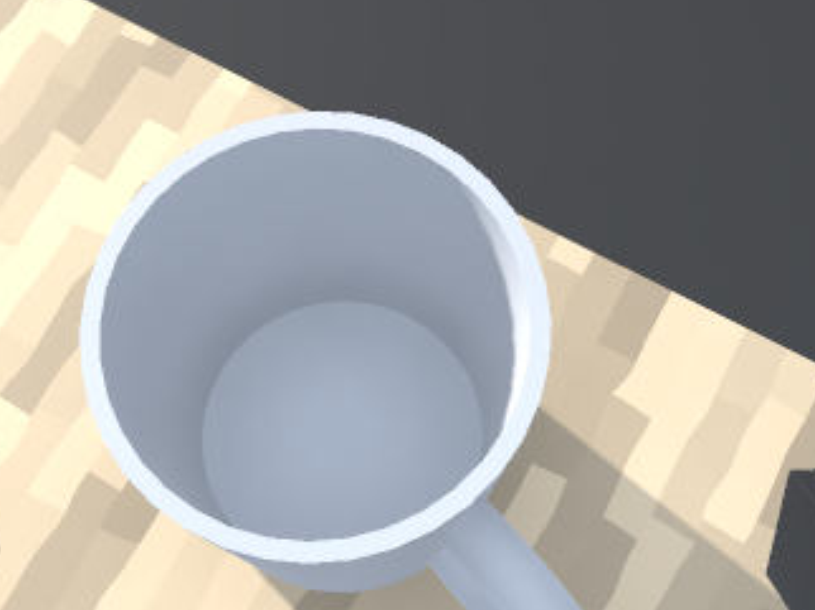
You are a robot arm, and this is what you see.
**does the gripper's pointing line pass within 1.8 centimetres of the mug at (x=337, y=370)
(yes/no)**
no

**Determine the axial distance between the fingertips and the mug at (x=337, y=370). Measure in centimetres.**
12.6 centimetres from the fingertips.

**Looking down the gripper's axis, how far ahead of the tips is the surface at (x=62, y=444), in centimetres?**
Still 12.1 centimetres.

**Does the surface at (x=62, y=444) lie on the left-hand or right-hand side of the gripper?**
Left, judging by the image.

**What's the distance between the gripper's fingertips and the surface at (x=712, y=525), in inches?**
Estimated at 5.7 inches.

